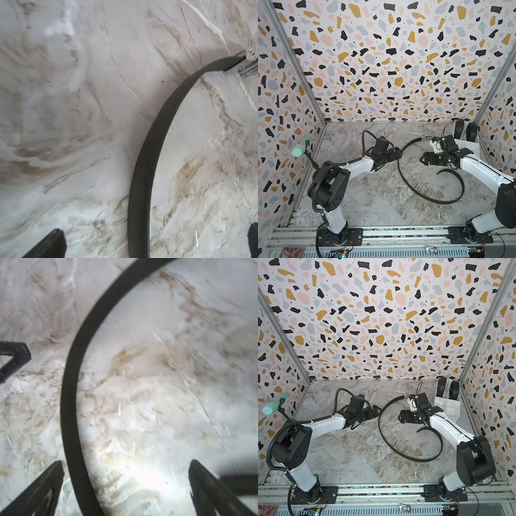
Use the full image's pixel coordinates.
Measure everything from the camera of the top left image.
Tell me the sideways offset of the thin belt at (138, 180) relative to the end effector. No need to be exact.
Answer: The lateral shift required before the jaws line up with the thin belt at (138, 180) is 1 centimetre left.
Question for the scene: gripper goes 20 centimetres ahead in its facing direction — is the thin belt at (138, 180) still beyond it? Return a boolean.
Answer: False
